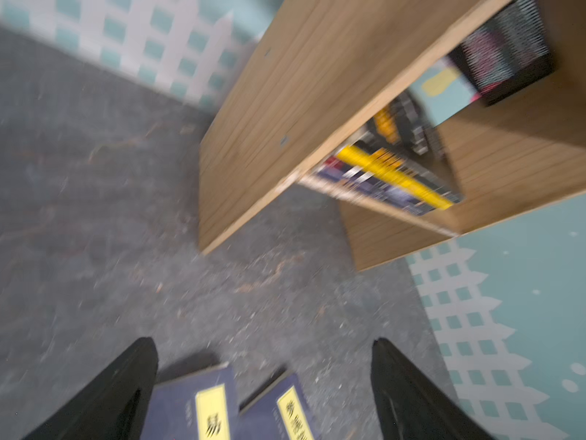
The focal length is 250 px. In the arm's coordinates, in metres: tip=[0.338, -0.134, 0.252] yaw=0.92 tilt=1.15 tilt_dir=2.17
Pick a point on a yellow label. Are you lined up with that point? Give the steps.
Yellow label: pixel (211, 408)
Where the gripper would land if it went straight down: (129, 376)
Error right in the picture ≈ 0.085 m
Error up in the picture ≈ -0.028 m
Picture right, in the arm's axes = (cos(yaw), sin(yaw)) = (cos(0.92), sin(0.92)) = (0.606, 0.796)
Picture up, in the arm's axes = (-sin(yaw), cos(yaw)) = (-0.796, 0.606)
Move = error right * picture right + error up * picture up = 0.085 * (0.606, 0.796) + (-0.028) * (-0.796, 0.606) = (0.074, 0.051) m
Goal = tip + move = (0.338, -0.134) + (0.074, 0.051) = (0.412, -0.083) m
Length of the move = sqrt(0.074^2 + 0.051^2) = 0.090 m
Lined up (within 0.02 m)? 0.090 >= 0.02, so no
